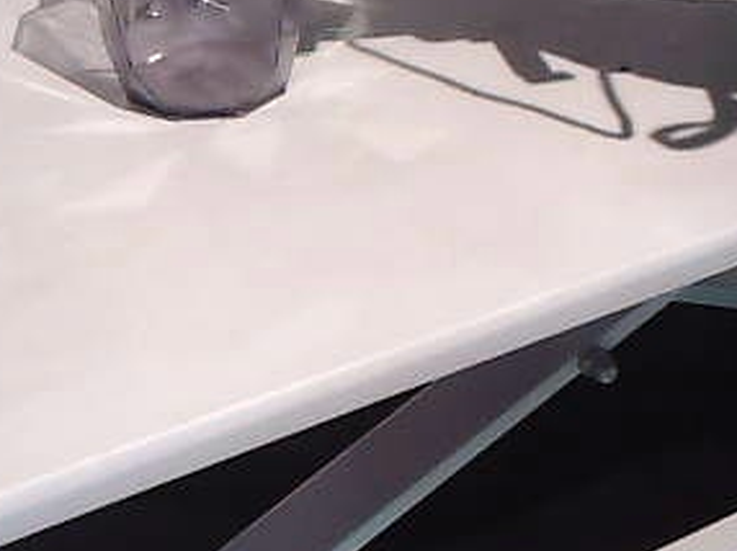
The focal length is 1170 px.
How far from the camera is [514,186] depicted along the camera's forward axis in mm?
386

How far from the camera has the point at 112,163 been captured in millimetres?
398

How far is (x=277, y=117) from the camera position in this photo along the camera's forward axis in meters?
0.423

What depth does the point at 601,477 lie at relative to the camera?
610 millimetres

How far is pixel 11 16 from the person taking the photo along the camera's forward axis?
0.495 meters

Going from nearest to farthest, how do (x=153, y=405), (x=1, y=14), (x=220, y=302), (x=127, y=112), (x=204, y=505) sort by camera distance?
1. (x=153, y=405)
2. (x=220, y=302)
3. (x=127, y=112)
4. (x=1, y=14)
5. (x=204, y=505)

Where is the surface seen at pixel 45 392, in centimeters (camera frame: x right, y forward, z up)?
(-8.5, 30.4, -3.1)

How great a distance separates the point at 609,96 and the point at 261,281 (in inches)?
6.57

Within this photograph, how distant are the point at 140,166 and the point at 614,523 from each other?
31.8 cm

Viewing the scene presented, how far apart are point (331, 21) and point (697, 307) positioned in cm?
34.4

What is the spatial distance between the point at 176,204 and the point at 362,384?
0.336ft

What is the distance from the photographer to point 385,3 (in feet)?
1.658

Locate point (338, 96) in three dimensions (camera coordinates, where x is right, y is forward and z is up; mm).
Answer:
(-11, 436, 67)

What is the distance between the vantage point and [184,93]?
415mm

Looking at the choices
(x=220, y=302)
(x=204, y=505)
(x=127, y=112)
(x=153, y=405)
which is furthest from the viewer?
(x=204, y=505)

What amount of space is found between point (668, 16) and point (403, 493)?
23.0 cm

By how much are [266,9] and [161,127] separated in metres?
0.058

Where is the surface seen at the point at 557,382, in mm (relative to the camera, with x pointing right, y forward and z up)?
(83, 519, -47)

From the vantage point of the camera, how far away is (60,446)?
0.288 metres

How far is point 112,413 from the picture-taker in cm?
29.8

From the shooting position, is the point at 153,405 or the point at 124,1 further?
the point at 124,1

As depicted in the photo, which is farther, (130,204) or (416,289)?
(130,204)
